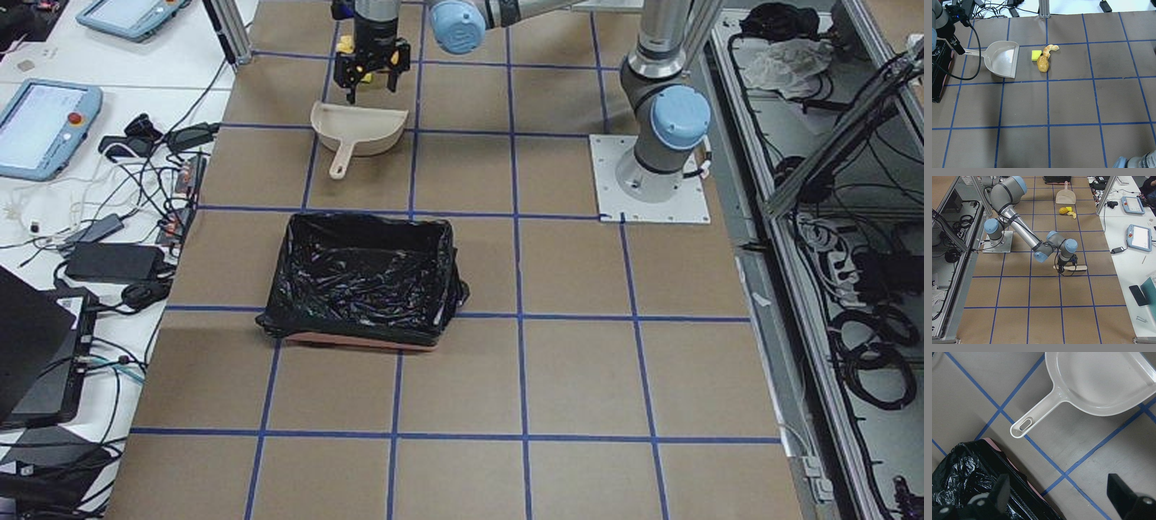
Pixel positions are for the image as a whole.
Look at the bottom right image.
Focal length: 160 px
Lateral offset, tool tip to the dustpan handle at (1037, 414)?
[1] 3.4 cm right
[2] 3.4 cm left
[2] 3.4 cm left
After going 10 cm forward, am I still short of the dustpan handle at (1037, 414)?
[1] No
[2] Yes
[2] Yes
